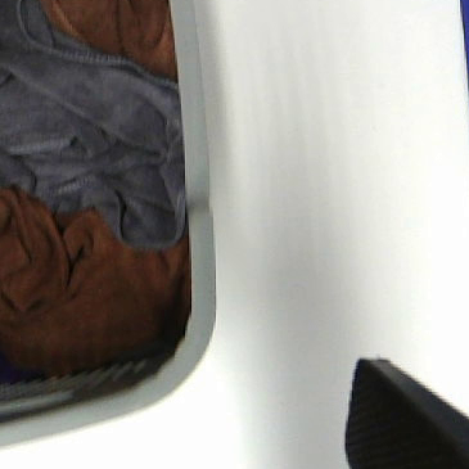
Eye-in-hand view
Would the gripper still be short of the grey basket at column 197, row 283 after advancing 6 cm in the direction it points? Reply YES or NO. YES
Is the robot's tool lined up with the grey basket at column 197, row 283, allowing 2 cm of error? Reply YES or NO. NO
